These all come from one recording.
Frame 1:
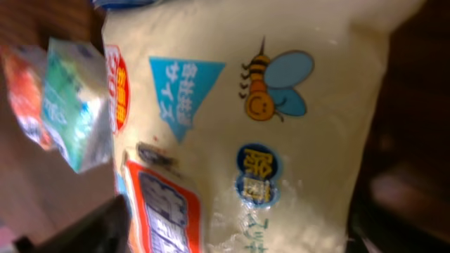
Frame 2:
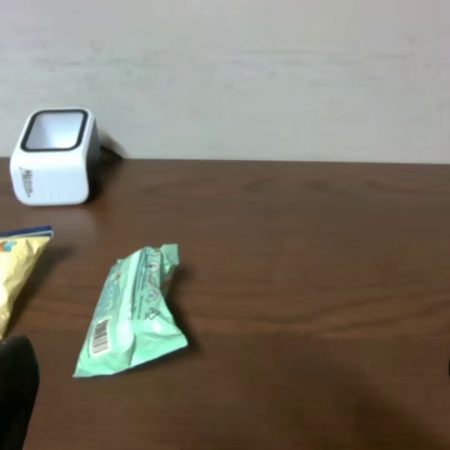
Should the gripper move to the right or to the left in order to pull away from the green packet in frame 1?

right

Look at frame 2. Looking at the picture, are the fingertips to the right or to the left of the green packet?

right

